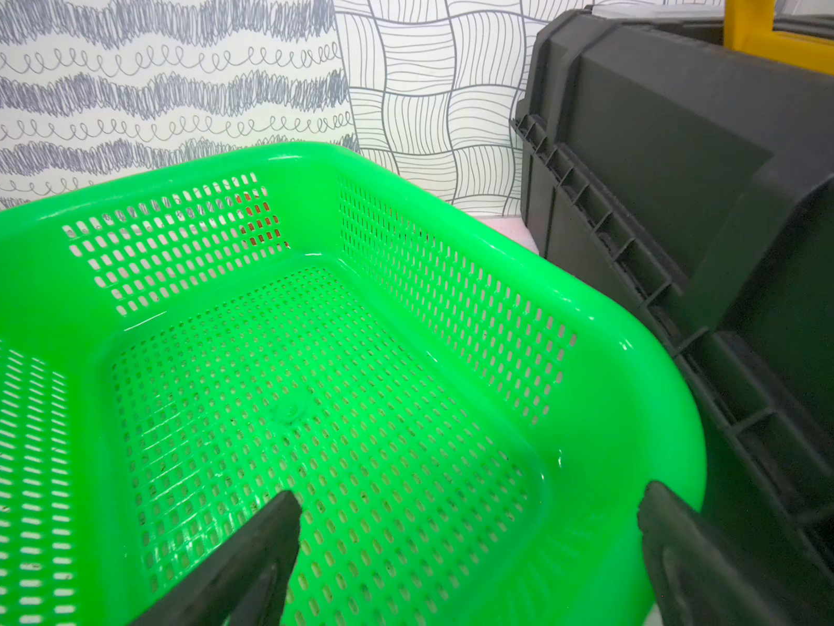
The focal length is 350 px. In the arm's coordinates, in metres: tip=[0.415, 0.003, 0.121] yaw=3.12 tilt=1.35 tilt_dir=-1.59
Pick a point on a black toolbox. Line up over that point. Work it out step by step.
Black toolbox: at (781, 216)
Where the gripper would land: (464, 612)
Error right in the picture ≈ 0.092 m
Error up in the picture ≈ 0.054 m
Picture right, in the arm's axes = (cos(yaw), sin(yaw)) = (cos(3.12), sin(3.12)) = (-1.000, 0.022)
Picture up, in the arm's axes = (-sin(yaw), cos(yaw)) = (-0.022, -1.000)
Move = error right × picture right + error up × picture up = 0.092 × (-1.000, 0.022) + 0.054 × (-0.022, -1.000) = (-0.093, -0.052) m
New position = tip + move = (0.415, 0.003) + (-0.093, -0.052) = (0.322, -0.049) m
Length of the move = √((-0.093)² + (-0.052)²) = 0.107 m
Lined up before moving (within 0.02 m)? 0.107 ≥ 0.02, so no
